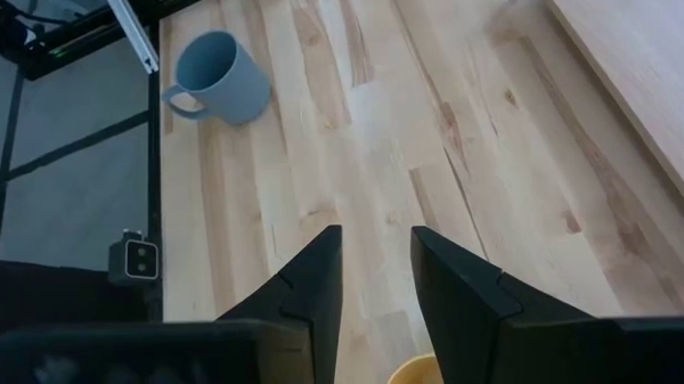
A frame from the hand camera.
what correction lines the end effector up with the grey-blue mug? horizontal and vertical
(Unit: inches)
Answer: 6.3 left and 0.3 up
